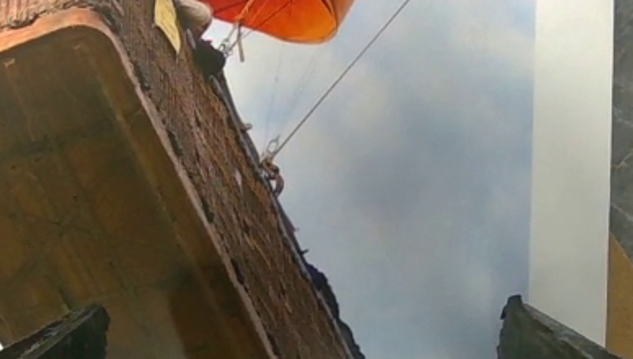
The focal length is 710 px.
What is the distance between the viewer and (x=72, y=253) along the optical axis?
0.142 m

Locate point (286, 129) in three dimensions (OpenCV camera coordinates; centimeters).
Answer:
(-0.7, -1.2, 17.3)

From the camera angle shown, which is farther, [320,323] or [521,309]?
[320,323]

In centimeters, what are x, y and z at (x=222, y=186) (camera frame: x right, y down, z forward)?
(-2.0, 0.2, 15.0)

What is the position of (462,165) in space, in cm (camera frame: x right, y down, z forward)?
(3.3, -0.3, 16.3)

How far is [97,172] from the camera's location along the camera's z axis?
0.449 feet

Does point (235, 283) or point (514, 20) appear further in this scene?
point (514, 20)

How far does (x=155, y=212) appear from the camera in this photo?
138mm

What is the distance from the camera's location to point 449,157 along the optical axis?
16.3cm

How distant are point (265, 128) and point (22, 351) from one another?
83 millimetres

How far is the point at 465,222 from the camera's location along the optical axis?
6.33 inches

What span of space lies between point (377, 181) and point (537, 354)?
0.060m

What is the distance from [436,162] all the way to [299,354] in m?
0.054

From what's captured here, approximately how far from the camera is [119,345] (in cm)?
14.6

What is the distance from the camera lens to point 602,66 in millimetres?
158

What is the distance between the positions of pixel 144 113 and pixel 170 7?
50mm

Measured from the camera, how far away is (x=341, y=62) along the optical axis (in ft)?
0.564

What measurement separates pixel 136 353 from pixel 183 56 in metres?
0.068

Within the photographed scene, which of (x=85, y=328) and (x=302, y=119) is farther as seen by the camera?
(x=302, y=119)

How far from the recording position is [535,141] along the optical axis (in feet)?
0.523

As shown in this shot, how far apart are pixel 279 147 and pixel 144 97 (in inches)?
1.79
